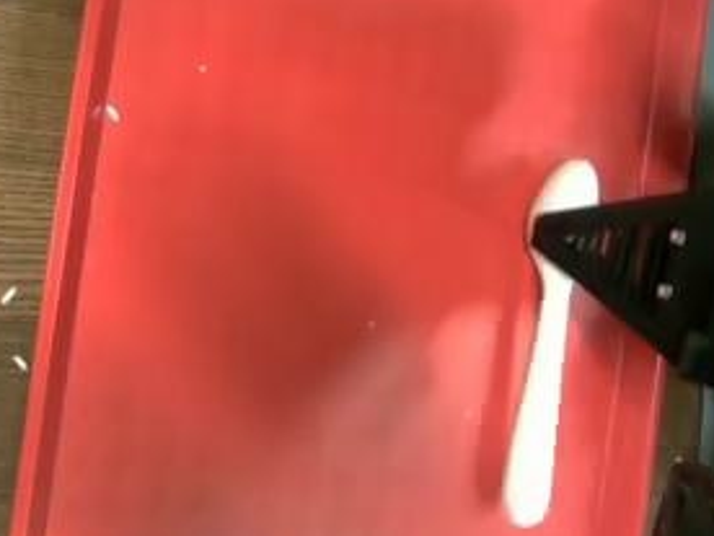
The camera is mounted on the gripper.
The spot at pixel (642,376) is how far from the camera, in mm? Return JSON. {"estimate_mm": 424}
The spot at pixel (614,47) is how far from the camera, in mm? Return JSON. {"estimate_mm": 406}
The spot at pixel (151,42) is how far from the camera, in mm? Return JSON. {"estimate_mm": 280}
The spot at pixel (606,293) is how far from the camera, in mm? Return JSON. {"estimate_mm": 340}
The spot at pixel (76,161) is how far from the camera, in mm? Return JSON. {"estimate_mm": 268}
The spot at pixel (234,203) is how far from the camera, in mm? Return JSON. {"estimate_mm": 304}
